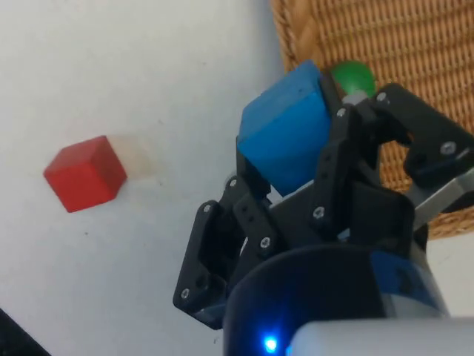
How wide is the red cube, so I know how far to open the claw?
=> roughly 6.6cm
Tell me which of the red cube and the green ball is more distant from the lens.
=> the red cube
